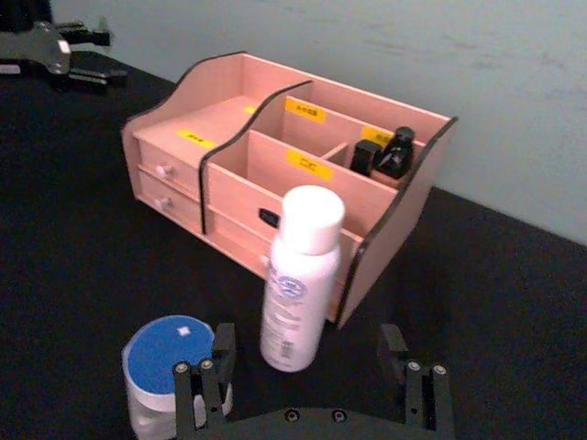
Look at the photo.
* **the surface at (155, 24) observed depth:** 27 inches.
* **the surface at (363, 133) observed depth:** 14 inches.
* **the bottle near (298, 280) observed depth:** 8 inches.
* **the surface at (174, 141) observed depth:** 14 inches.
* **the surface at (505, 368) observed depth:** 12 inches.
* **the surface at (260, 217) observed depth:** 12 inches.
